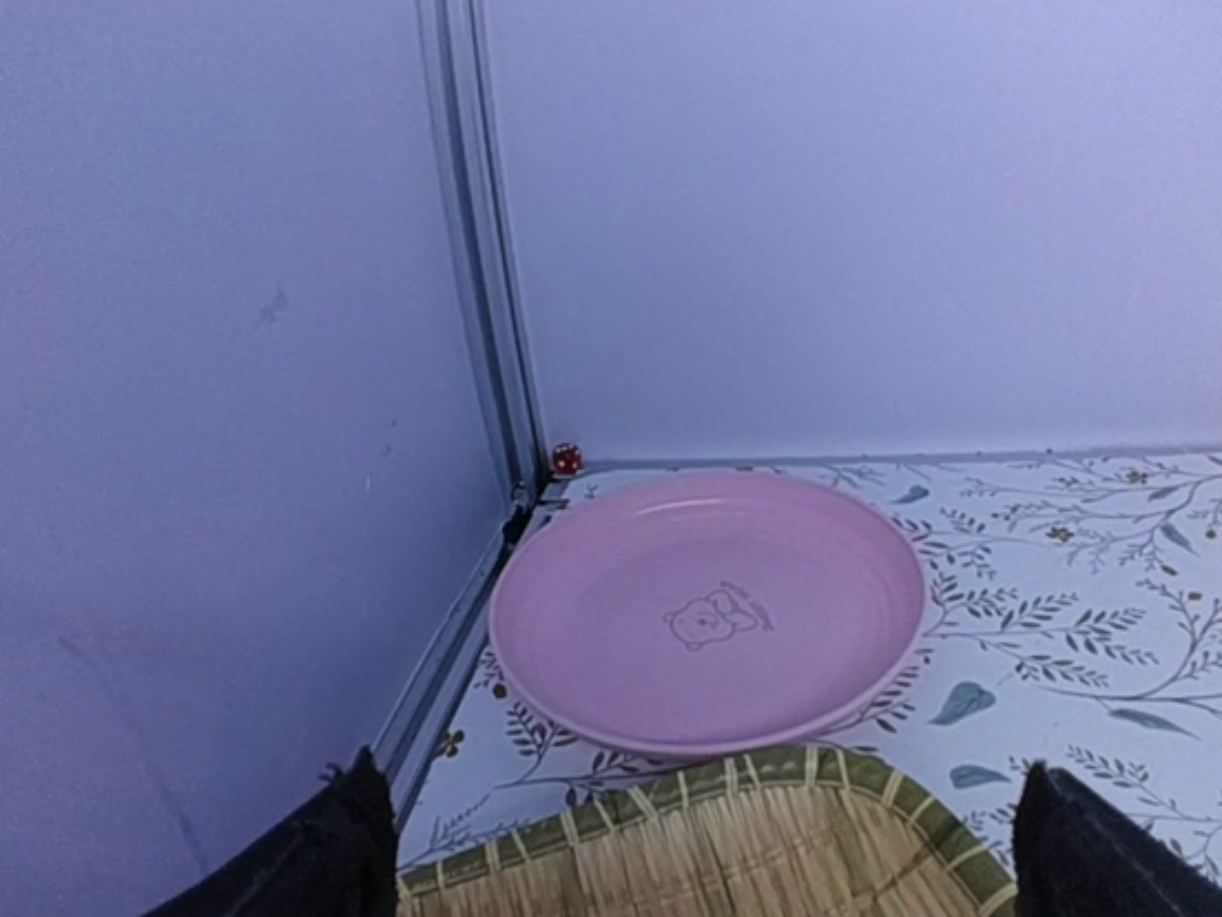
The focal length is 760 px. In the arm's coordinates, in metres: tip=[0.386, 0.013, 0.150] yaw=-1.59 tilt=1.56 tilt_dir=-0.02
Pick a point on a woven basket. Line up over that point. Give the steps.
Woven basket: pixel (784, 858)
Where the gripper would land: below the image
Gap right in the image ~ 0.015 m
Gap up in the image ~ 0.073 m
Image right, in the arm's axes = (cos(yaw), sin(yaw)) = (cos(-1.59), sin(-1.59)) = (-0.019, -1.000)
Image up, in the arm's axes = (-sin(yaw), cos(yaw)) = (1.000, -0.019)
Move = gap right * image right + gap up * image up = 0.015 * (-0.019, -1.000) + 0.073 * (1.000, -0.019) = (0.073, -0.016) m
New position = tip + move = (0.386, 0.013) + (0.073, -0.016) = (0.459, -0.003) m
Length of the move = sqrt(0.073**2 + (-0.016)**2) = 0.075 m
Lined up to begin with (within 0.02 m)? 0.075 >= 0.02, so no
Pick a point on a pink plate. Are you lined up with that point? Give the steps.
Pink plate: pixel (725, 612)
Where the gripper would land: below the image
Gap right in the image ~ -0.002 m
Gap up in the image ~ 0.216 m
Image right, in the arm's axes = (cos(yaw), sin(yaw)) = (cos(-1.59), sin(-1.59)) = (-0.019, -1.000)
Image up, in the arm's axes = (-sin(yaw), cos(yaw)) = (1.000, -0.019)
Move = gap right * image right + gap up * image up = -0.002 * (-0.019, -1.000) + 0.216 * (1.000, -0.019) = (0.216, -0.002) m
New position = tip + move = (0.386, 0.013) + (0.216, -0.002) = (0.602, 0.011) m
Length of the move = sqrt(0.216**2 + (-0.002)**2) = 0.216 m
Lined up (within 0.02 m)? 0.216 >= 0.02, so no
